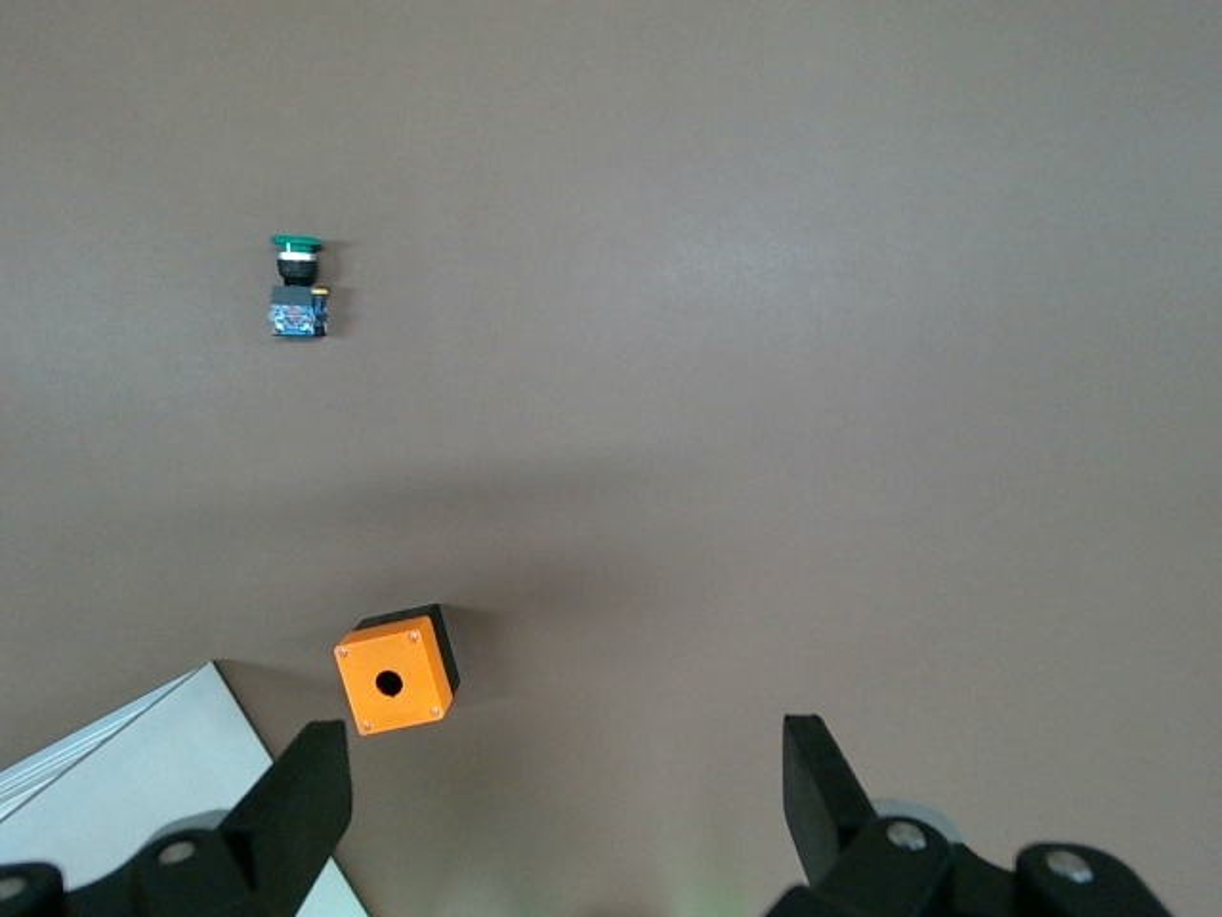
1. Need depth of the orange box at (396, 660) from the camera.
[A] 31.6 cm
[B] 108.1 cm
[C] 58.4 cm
C
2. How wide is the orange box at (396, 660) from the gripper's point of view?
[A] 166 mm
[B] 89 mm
B
